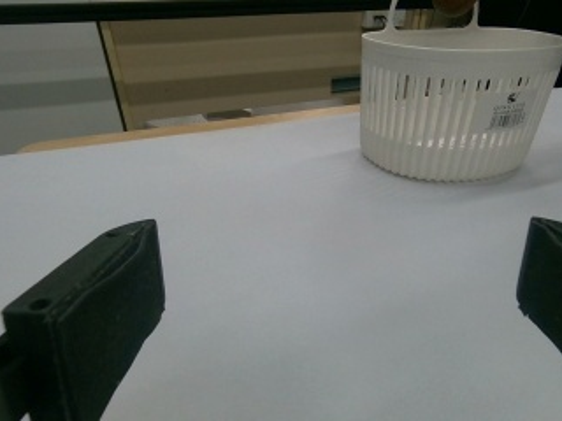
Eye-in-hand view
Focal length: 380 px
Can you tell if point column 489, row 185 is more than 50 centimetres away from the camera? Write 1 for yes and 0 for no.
0
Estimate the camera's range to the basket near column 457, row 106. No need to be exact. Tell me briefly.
Approximately 26 centimetres.
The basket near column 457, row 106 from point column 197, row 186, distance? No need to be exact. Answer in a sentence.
The distance is about 20 centimetres.
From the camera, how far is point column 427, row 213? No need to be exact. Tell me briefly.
26 centimetres from the camera.
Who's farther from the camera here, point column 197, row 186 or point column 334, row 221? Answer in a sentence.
Point column 197, row 186 is more distant.
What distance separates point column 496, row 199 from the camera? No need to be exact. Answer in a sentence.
Point column 496, row 199 sits about 28 centimetres away.
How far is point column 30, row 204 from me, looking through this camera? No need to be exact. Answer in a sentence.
I'd estimate 29 centimetres.
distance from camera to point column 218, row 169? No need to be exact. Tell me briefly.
Roughly 33 centimetres.
